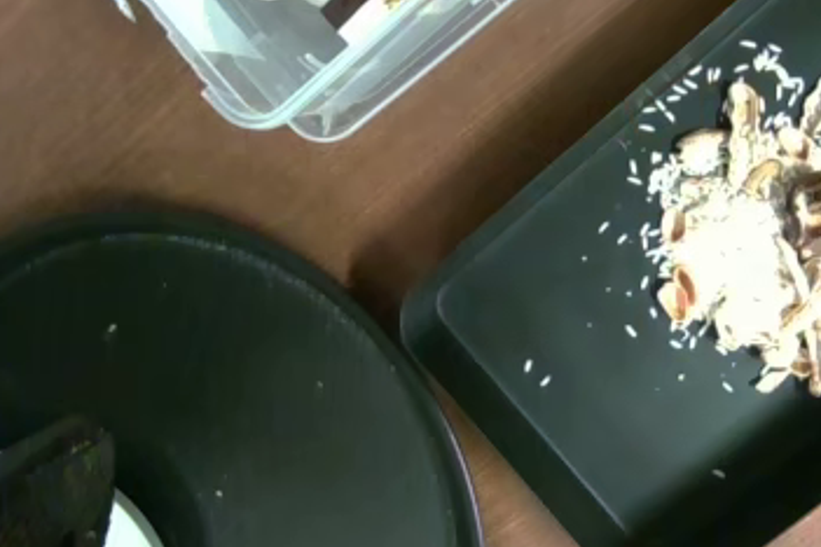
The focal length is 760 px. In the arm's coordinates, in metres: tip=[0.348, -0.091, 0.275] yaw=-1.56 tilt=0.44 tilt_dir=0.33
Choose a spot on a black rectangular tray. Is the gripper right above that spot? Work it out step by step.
Black rectangular tray: at (674, 464)
Where the gripper would land: (553, 245)
Offset right in the image ~ 0.060 m
Offset up in the image ~ -0.106 m
Image right, in the arm's axes = (cos(yaw), sin(yaw)) = (cos(-1.56), sin(-1.56)) = (0.011, -1.000)
Image up, in the arm's axes = (-sin(yaw), cos(yaw)) = (1.000, 0.011)
Move = offset right * image right + offset up * image up = 0.060 * (0.011, -1.000) + (-0.106) * (1.000, 0.011) = (-0.105, -0.061) m
Goal = tip + move = (0.348, -0.091) + (-0.105, -0.061) = (0.243, -0.152) m
Distance to move = sqrt((-0.105)**2 + (-0.061)**2) = 0.121 m
Lined up (within 0.02 m)? 0.121 >= 0.02, so no
